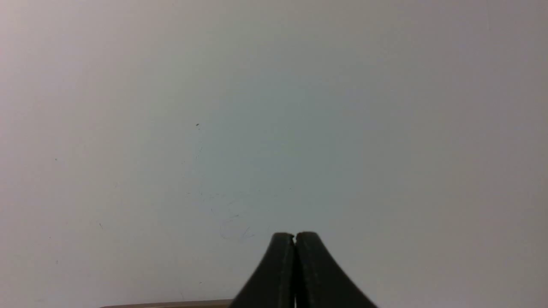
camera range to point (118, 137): 646 millimetres.
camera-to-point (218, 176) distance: 644 millimetres.
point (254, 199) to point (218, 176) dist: 72 millimetres.
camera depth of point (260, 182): 639 millimetres.
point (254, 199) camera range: 648 millimetres.
